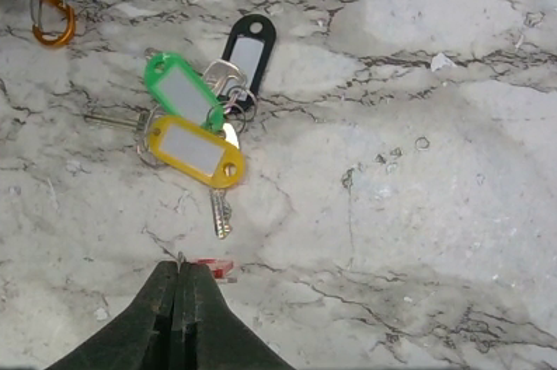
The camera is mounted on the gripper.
- With the gripper camera view in mind, would the green tag be narrower than 2 inches? Answer yes or no.
- Yes.
- right or left: to end up in the horizontal centre of the frame, which way does the green tag move?
- Right.
